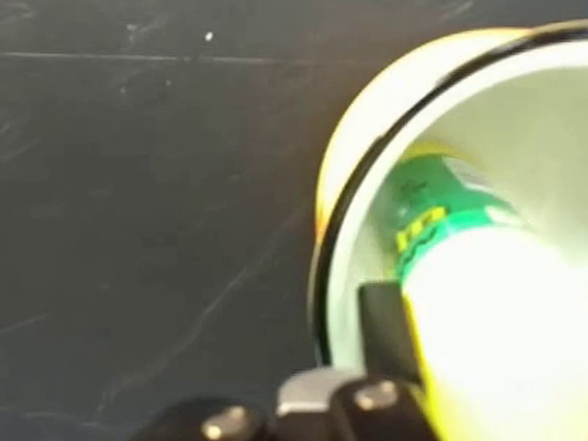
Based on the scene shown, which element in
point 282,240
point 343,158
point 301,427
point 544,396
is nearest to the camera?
point 301,427

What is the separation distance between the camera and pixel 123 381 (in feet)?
0.897

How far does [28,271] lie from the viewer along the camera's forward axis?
0.265m

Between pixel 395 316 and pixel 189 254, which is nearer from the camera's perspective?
pixel 395 316

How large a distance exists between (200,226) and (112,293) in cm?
2.9

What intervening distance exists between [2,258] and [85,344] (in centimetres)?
3.1

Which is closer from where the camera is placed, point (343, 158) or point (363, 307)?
point (363, 307)

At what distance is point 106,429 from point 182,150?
79mm

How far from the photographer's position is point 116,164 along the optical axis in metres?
0.259

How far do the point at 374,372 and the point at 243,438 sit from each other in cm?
2.6

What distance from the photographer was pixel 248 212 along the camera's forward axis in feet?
0.862

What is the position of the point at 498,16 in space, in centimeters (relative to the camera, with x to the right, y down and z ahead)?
(5.0, -5.0, 25.3)

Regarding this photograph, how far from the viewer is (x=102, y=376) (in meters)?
0.273

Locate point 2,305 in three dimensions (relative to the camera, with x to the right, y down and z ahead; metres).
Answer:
(-0.075, 0.022, 0.267)

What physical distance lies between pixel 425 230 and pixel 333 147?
0.242 ft

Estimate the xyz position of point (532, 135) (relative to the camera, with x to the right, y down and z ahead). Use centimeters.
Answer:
(5.8, -2.1, 25.2)

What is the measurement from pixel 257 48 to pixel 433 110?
91 mm

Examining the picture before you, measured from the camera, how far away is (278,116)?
257 millimetres

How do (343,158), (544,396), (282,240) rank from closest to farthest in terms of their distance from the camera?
(544,396)
(343,158)
(282,240)

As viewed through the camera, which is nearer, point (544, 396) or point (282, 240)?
point (544, 396)

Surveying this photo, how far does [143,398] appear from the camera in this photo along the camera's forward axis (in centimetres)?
27.4

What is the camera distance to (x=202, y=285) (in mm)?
267

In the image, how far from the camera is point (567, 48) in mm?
168
